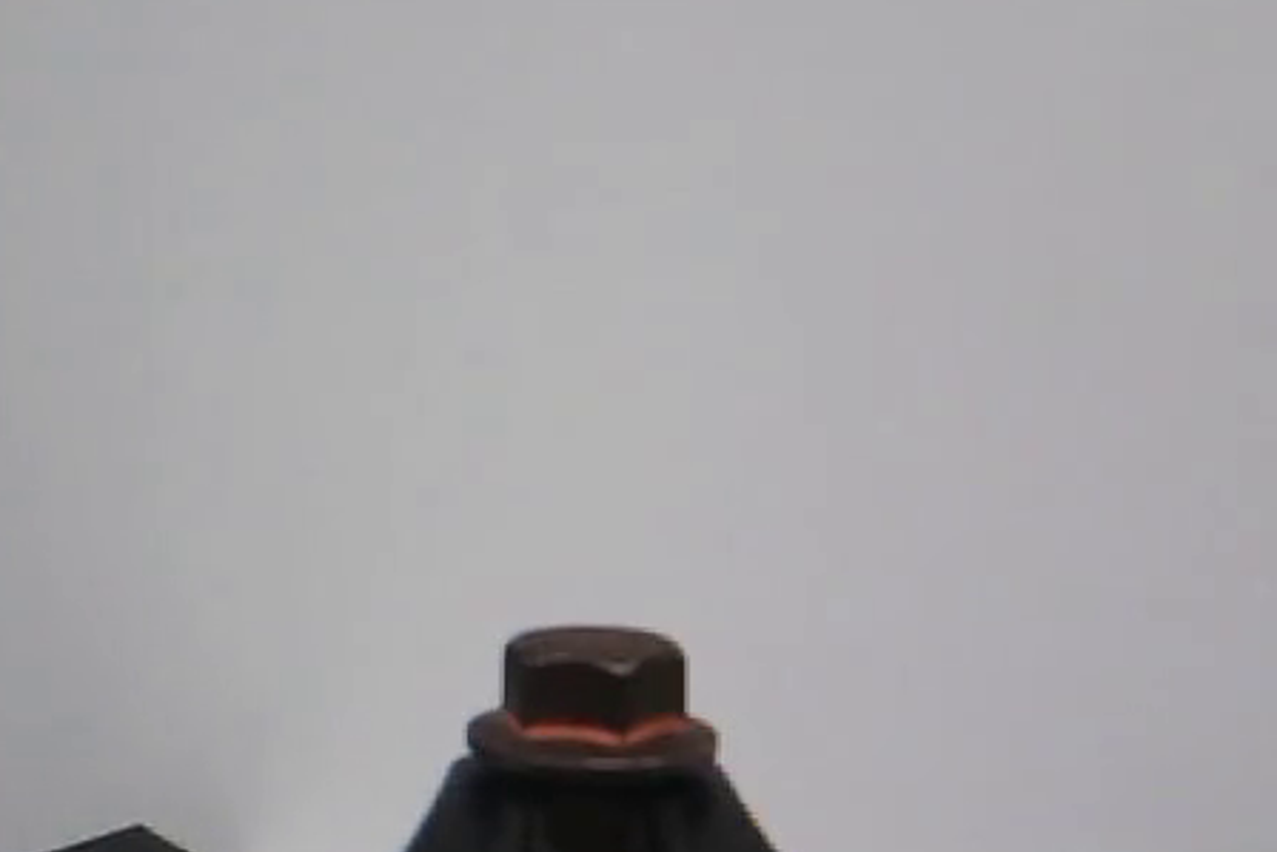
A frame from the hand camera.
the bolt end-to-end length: 1.4 centimetres
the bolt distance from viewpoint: 10.6 centimetres
